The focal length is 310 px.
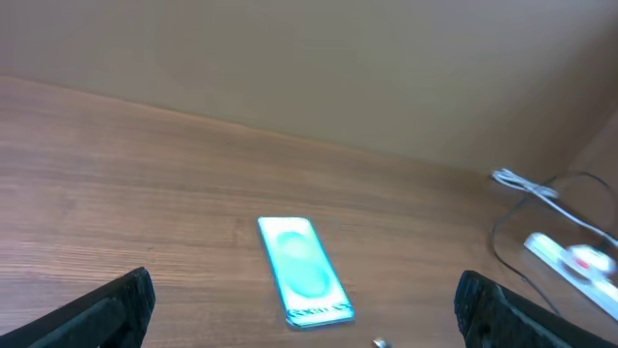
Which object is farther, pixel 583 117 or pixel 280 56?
pixel 583 117

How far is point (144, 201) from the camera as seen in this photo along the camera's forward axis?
1.159ft

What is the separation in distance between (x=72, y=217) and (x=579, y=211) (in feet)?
3.722

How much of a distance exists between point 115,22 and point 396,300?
0.562 meters

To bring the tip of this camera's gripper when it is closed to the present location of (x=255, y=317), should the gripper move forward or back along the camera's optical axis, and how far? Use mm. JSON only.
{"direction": "forward", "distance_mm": 183}

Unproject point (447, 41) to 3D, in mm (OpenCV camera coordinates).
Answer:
(275, -266, 618)

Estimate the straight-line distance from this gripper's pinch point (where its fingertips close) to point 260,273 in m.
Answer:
0.243

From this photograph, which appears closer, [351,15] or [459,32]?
[351,15]

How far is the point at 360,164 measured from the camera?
64.0cm

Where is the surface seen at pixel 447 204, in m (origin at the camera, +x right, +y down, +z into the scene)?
(0.274, 0.059, 0.619)

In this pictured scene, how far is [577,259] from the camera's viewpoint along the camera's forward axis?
49.4cm

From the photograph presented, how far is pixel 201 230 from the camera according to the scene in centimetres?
34.6

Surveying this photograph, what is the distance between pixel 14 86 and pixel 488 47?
84.5cm

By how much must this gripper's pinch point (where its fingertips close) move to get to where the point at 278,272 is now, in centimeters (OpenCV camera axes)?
(-3.1, 6.6, 22.7)

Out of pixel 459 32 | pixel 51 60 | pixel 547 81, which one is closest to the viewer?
pixel 51 60

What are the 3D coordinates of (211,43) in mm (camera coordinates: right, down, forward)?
(-164, -222, 525)

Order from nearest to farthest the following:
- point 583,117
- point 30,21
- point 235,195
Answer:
point 235,195, point 30,21, point 583,117

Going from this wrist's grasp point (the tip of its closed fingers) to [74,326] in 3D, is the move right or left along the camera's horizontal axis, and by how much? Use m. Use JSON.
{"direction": "left", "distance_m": 0.047}

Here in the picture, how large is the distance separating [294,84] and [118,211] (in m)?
0.383

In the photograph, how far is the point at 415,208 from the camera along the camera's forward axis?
1.830 ft

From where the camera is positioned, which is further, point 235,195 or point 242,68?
point 242,68

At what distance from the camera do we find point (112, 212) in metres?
0.326

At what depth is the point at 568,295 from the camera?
1.574ft

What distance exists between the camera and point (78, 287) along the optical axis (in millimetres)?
249

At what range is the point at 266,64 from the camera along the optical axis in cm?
56.3

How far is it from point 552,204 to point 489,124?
0.980 feet
